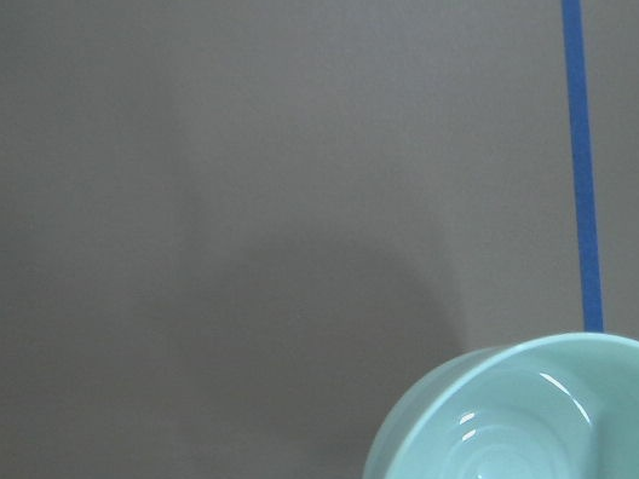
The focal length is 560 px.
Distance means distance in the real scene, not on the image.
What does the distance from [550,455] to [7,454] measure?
21.1 centimetres

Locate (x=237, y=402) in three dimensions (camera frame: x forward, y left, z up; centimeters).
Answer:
(23.5, 3.4, -6.8)

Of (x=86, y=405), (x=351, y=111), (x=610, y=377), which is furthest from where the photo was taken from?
(x=351, y=111)

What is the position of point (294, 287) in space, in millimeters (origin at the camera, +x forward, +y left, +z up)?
(240, 11, -20)

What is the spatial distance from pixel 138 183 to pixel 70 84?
1.91 inches

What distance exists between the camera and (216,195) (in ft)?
0.780

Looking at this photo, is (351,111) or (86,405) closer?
(86,405)

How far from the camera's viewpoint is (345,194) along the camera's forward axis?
24.5 centimetres

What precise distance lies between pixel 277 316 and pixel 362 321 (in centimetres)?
3.7

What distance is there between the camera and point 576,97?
0.263 m

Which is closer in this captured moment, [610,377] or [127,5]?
[610,377]

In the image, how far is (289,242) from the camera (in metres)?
0.241

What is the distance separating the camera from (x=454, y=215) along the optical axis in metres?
0.251

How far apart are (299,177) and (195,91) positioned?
0.056 metres

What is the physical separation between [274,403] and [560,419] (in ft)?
0.374

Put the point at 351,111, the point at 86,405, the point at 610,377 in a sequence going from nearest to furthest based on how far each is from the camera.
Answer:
1. the point at 610,377
2. the point at 86,405
3. the point at 351,111

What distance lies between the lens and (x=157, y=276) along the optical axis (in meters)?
0.233

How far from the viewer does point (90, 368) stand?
227mm

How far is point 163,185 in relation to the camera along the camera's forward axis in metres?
0.235

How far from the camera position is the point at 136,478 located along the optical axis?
8.95 inches

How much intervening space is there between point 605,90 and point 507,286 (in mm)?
105

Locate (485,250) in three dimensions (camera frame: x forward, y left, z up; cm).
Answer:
(25.2, -7.5, -0.5)

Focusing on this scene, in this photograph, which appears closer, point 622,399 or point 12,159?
point 622,399
